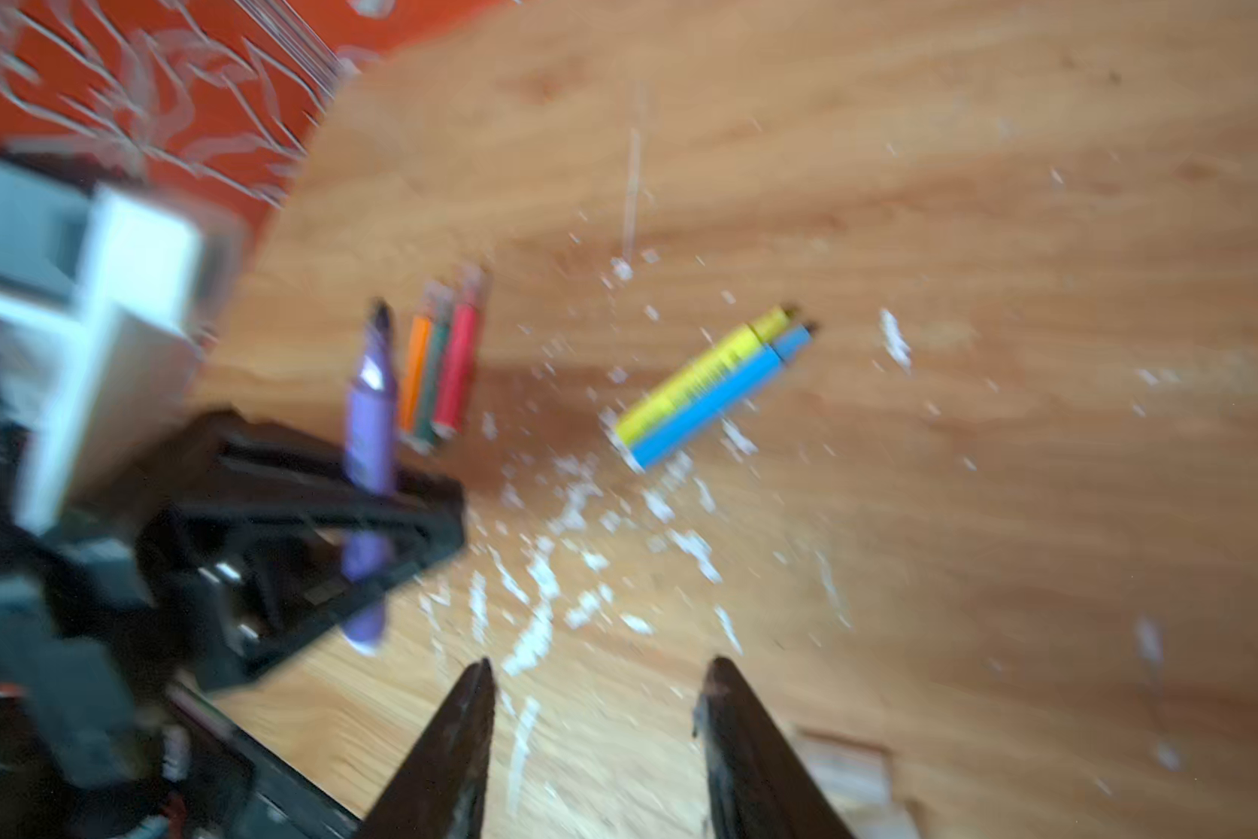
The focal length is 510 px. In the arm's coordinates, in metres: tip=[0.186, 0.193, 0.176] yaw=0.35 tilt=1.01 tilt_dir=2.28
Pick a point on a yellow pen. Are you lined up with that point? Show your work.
Yellow pen: at (753, 333)
Spot straight below the gripper: (771, 666)
Offset right in the image: about 0.015 m (measured in the arm's xy plane; from this camera angle, the point appears left of the landing spot)
Offset up in the image: about 0.154 m
Image right, in the arm's axes = (cos(yaw), sin(yaw)) = (cos(0.35), sin(0.35)) = (0.939, 0.343)
Image up, in the arm's axes = (-sin(yaw), cos(yaw)) = (-0.343, 0.939)
Move = offset right * image right + offset up * image up = 0.015 * (0.939, 0.343) + 0.154 * (-0.343, 0.939) = (-0.039, 0.150) m
Goal = tip + move = (0.186, 0.193) + (-0.039, 0.150) = (0.147, 0.343) m
Length of the move = sqrt((-0.039)^2 + 0.150^2) = 0.155 m
Lined up (within 0.02 m)? 0.155 >= 0.02, so no
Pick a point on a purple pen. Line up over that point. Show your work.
Purple pen: at (372, 387)
Spot straight below the gripper: (771, 666)
Offset right in the image: about -0.077 m
Offset up in the image: about 0.076 m
Image right, in the arm's axes = (cos(yaw), sin(yaw)) = (cos(0.35), sin(0.35)) = (0.939, 0.343)
Image up, in the arm's axes = (-sin(yaw), cos(yaw)) = (-0.343, 0.939)
Move = offset right * image right + offset up * image up = -0.077 * (0.939, 0.343) + 0.076 * (-0.343, 0.939) = (-0.098, 0.045) m
Goal = tip + move = (0.186, 0.193) + (-0.098, 0.045) = (0.088, 0.238) m
Length of the move = sqrt((-0.098)^2 + 0.045^2) = 0.108 m
Already lined up (within 0.02 m)? 0.108 >= 0.02, so no
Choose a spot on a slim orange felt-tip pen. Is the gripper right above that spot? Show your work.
Slim orange felt-tip pen: at (432, 287)
Spot straight below the gripper: (771, 666)
Offset right in the image: about -0.243 m
Offset up in the image: about 0.275 m
Image right, in the arm's axes = (cos(yaw), sin(yaw)) = (cos(0.35), sin(0.35)) = (0.939, 0.343)
Image up, in the arm's axes = (-sin(yaw), cos(yaw)) = (-0.343, 0.939)
Move = offset right * image right + offset up * image up = -0.243 * (0.939, 0.343) + 0.275 * (-0.343, 0.939) = (-0.323, 0.175) m
Goal = tip + move = (0.186, 0.193) + (-0.323, 0.175) = (-0.137, 0.368) m
Length of the move = sqrt((-0.323)^2 + 0.175^2) = 0.367 m
Lined up (within 0.02 m)? 0.367 >= 0.02, so no
